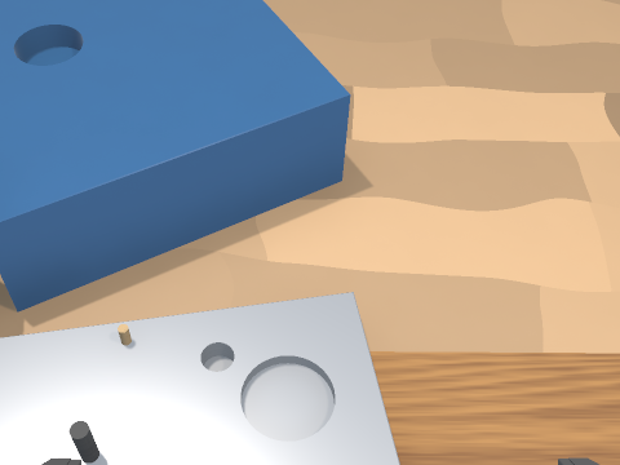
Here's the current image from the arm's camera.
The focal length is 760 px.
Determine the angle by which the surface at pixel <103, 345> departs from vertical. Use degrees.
90°

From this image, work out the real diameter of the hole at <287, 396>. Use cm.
4.0 centimeters

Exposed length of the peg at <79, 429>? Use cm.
2.2 centimeters

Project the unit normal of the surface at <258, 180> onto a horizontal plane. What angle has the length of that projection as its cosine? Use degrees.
0°

